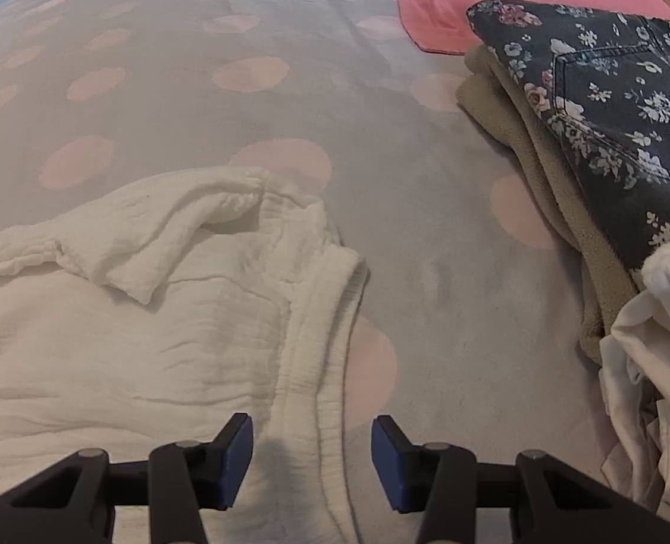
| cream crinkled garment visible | Yes |
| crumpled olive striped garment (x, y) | Crumpled olive striped garment not visible |
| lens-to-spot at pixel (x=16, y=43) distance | 55.2 centimeters |
